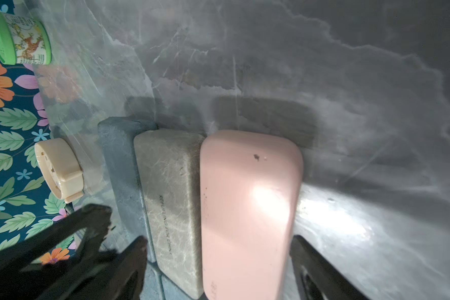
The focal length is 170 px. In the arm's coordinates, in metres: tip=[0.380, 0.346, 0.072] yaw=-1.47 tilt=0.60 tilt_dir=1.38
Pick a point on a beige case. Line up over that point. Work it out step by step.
Beige case: pixel (169, 184)
Where the gripper would land: (235, 217)
Offset right in the image ≈ -0.059 m
Offset up in the image ≈ 0.008 m
Image right, in the arm's axes = (cos(yaw), sin(yaw)) = (cos(-1.47), sin(-1.47)) = (0.101, -0.995)
Image up, in the arm's axes = (-sin(yaw), cos(yaw)) = (0.995, 0.101)
Move = offset right × image right + offset up × image up = -0.059 × (0.101, -0.995) + 0.008 × (0.995, 0.101) = (0.002, 0.060) m
Target = tip + move = (0.380, 0.346) + (0.002, 0.060) = (0.382, 0.406) m
Length of the move = √(0.002² + 0.060²) = 0.060 m
Already lined up (within 0.02 m)? 0.060 ≥ 0.02, so no
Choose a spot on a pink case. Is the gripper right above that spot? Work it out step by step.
Pink case: pixel (248, 210)
Where the gripper would land: (235, 217)
Offset right in the image ≈ 0.009 m
Offset up in the image ≈ 0.009 m
Image right, in the arm's axes = (cos(yaw), sin(yaw)) = (cos(-1.47), sin(-1.47)) = (0.101, -0.995)
Image up, in the arm's axes = (-sin(yaw), cos(yaw)) = (0.995, 0.101)
Move = offset right × image right + offset up × image up = 0.009 × (0.101, -0.995) + 0.009 × (0.995, 0.101) = (0.010, -0.008) m
Target = tip + move = (0.380, 0.346) + (0.010, -0.008) = (0.390, 0.338) m
Length of the move = √(0.010² + (-0.008)²) = 0.013 m
Lined up (within 0.02 m)? 0.013 < 0.02, so yes
